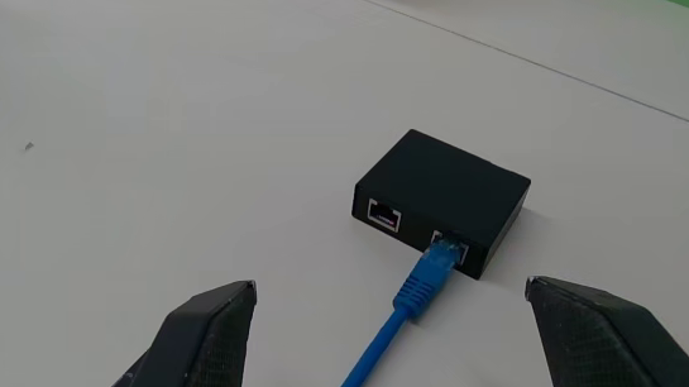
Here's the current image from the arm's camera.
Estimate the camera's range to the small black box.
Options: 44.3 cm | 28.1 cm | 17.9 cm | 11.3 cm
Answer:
17.9 cm
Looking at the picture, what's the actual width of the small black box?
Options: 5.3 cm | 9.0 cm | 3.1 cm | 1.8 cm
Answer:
5.3 cm
